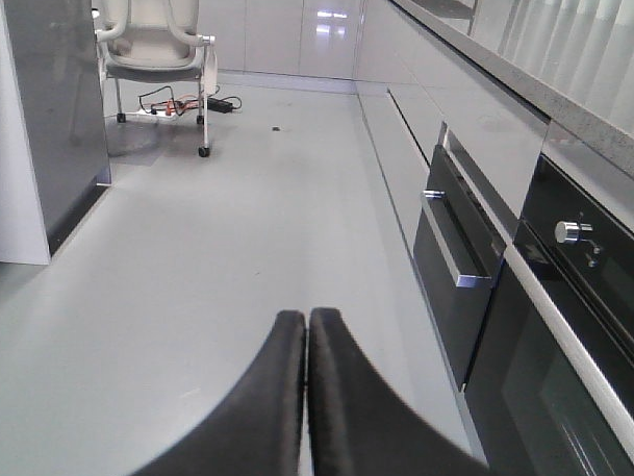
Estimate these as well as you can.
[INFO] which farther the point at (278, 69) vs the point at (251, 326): The point at (278, 69).
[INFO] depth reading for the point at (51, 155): 1.6 metres.
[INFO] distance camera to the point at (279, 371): 0.1 metres.
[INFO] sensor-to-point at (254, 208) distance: 2.1 metres.
